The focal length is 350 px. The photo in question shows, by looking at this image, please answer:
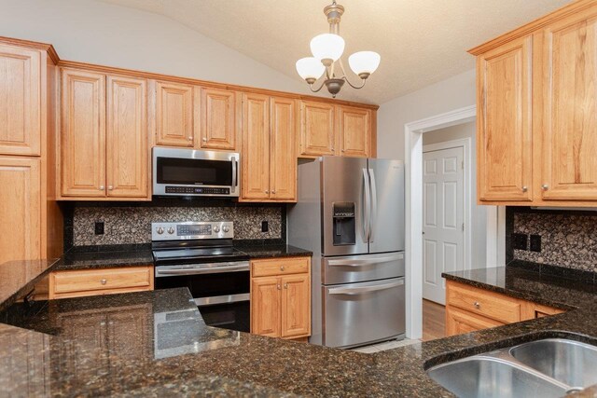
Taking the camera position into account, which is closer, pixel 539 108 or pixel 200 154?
pixel 539 108

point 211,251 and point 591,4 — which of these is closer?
point 591,4

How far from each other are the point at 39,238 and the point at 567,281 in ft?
10.9

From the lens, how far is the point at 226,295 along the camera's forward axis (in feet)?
9.29

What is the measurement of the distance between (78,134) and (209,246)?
1401 mm

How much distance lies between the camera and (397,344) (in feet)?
10.8

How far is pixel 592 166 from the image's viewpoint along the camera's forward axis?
5.56 ft

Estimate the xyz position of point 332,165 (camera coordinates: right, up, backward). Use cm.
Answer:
(30, 29, -307)

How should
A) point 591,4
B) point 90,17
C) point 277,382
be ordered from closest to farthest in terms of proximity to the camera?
point 277,382 → point 591,4 → point 90,17

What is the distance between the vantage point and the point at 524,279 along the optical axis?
6.82 feet

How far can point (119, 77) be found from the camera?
285cm

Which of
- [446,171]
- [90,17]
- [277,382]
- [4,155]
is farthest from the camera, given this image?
[446,171]

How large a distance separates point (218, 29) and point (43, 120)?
160 cm

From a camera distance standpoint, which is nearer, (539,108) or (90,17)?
(539,108)

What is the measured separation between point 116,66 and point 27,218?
1.43 meters

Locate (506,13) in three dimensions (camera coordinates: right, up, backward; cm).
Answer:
(127, 113, -215)

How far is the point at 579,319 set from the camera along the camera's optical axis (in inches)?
52.0

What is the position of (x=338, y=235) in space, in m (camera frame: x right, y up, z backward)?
(0.35, -0.32, -3.11)

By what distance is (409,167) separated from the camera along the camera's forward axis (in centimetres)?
341

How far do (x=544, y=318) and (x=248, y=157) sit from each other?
250 centimetres

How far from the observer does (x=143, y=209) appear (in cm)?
316

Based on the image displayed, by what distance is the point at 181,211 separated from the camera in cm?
328

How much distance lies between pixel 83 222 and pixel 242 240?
1.38 meters
